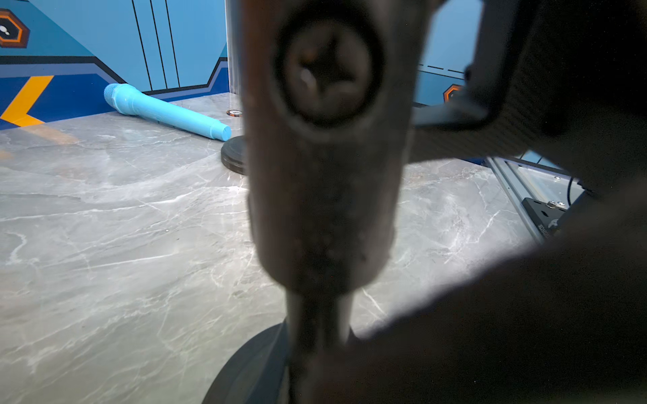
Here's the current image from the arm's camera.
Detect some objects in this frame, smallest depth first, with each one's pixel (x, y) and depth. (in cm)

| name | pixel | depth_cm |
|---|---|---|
| black round disc | [233, 150] | 33.1 |
| light blue microphone | [125, 98] | 38.8 |

